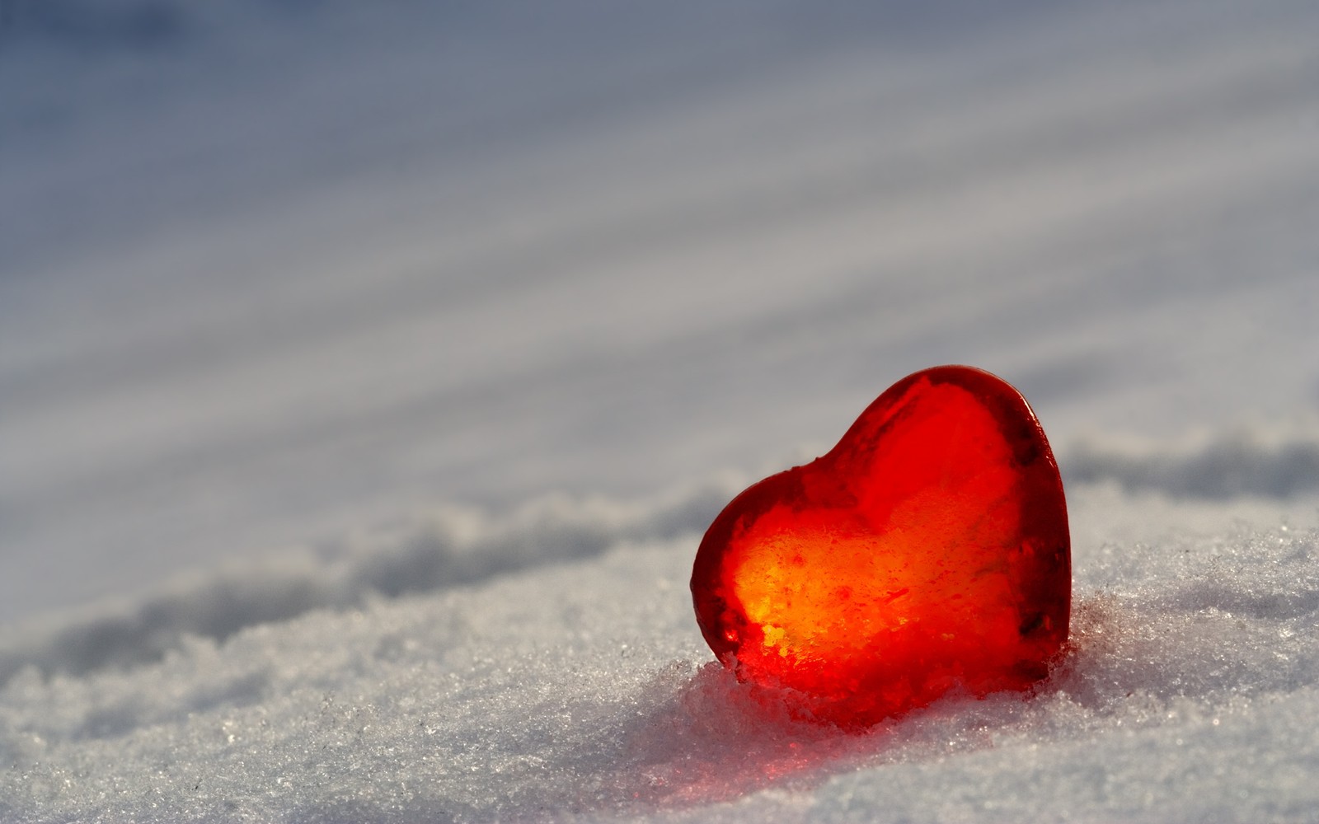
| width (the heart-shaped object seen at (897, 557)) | 2.9 cm. |
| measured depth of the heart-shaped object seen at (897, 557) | 15.0 cm. |
